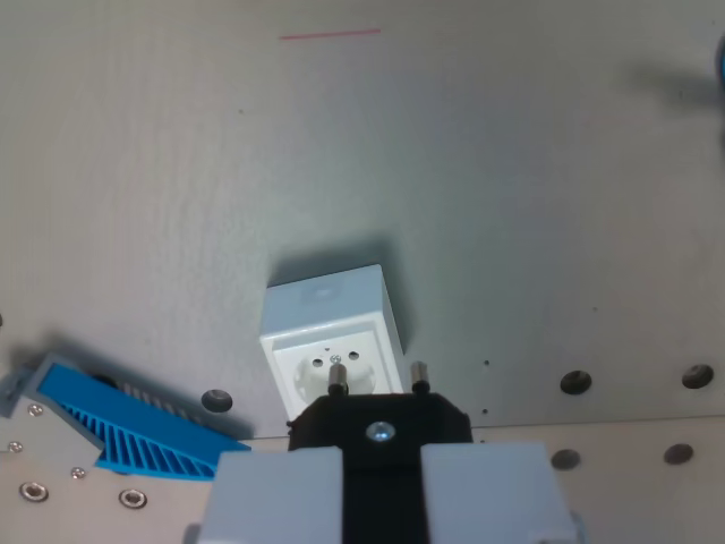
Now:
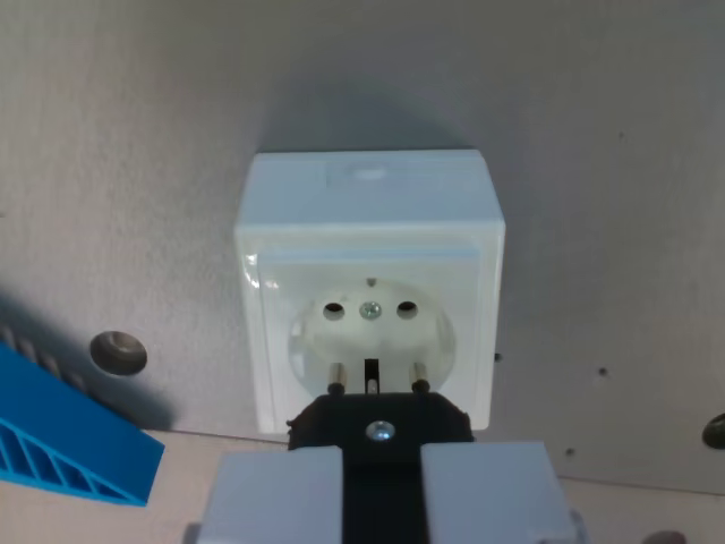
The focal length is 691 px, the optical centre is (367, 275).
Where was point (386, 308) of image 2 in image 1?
[343, 356]
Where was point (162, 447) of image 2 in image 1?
[249, 448]
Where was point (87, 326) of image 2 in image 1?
[198, 390]
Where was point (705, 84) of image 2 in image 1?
[481, 214]
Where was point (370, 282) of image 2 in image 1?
[327, 349]
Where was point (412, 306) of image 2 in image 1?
[355, 353]
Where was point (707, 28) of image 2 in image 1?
[472, 190]
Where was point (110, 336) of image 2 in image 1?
[211, 392]
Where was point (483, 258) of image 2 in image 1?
[375, 329]
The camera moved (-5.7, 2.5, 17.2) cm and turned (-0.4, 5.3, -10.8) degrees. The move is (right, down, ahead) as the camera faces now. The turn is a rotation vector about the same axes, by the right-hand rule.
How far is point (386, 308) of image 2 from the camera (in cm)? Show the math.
In image 1: (343, 356)
Lens distortion: small
With the camera's turn undone = (343, 356) rotated by (0.4, -5.3, 10.8) degrees = (265, 340)
Disparity in x = 265 − 386 = -121 px
Pixels from centre = 265 − 367 = -102 px
Depth = (focal length × move right − pixels from centre × move ahead) / disparity = (691 × (-5.7) − (-102) × 17.2) / (-121) = (-3938.7 − (-1754.4)) / (-121) = -2184.3 / (-121) = 18.1 cm
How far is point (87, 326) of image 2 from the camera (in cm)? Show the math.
In image 1: (198, 390)
Lens distortion: small
With the camera's turn undone = (198, 390) rotated by (0.4, -5.3, 10.8) degrees = (110, 348)
Disparity in x = 110 − 87 = 23 px
Pixels from centre = 110 − 367 = -257 px
Depth = (focal length × move right − pixels from centre × move ahead) / disparity = (691 × (-5.7) − (-257) × 17.2) / 23 = (-3938.7 − (-4420.4)) / 23 = 481.7 / 23 = 20.9 cm
